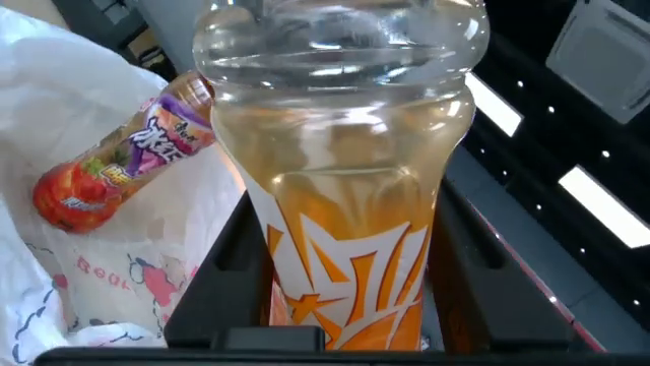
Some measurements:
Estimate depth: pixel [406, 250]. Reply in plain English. It's 0.081 m away.
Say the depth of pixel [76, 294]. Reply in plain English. 0.266 m, roughly.
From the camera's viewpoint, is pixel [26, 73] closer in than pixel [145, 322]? yes
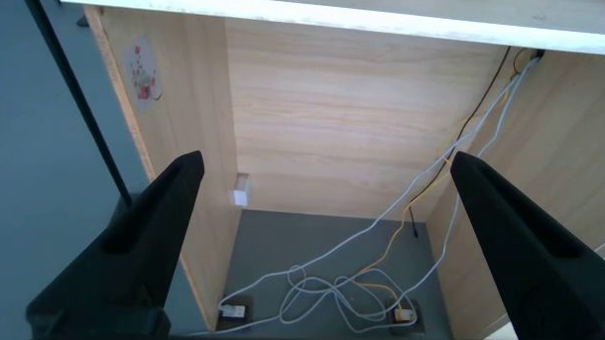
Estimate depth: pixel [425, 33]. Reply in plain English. It's 0.304 m away.
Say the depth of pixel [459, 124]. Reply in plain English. 0.964 m, roughly.
